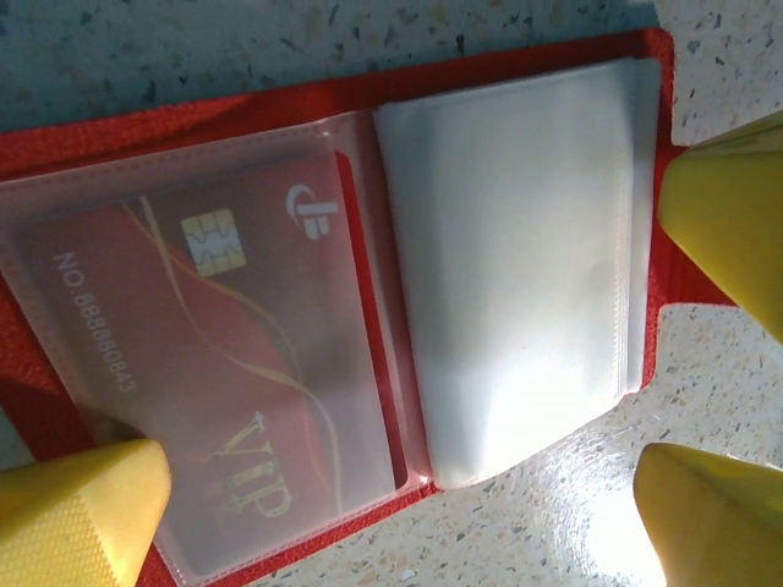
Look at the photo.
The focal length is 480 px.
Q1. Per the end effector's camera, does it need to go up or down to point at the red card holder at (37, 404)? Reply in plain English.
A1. Move the hand up.

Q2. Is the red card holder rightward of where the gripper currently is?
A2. No.

